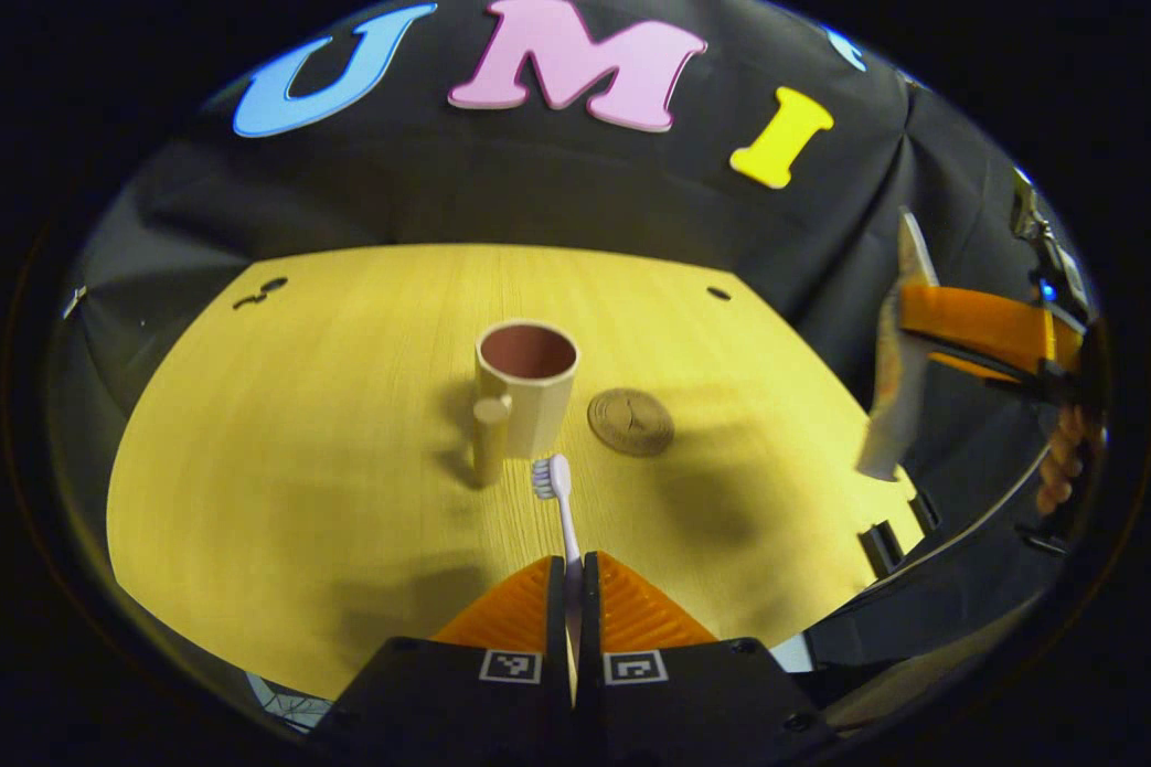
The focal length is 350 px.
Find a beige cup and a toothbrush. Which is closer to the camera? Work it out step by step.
Beige cup: pixel (528, 351), depth: about 27.8 cm
Toothbrush: pixel (552, 467), depth: about 16.2 cm
Comparison: 16.2 < 27.8
Closer: toothbrush
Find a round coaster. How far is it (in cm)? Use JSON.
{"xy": [630, 421], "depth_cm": 34.1}
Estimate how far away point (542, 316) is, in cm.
44.2
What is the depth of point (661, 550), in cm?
25.2
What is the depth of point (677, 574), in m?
0.239
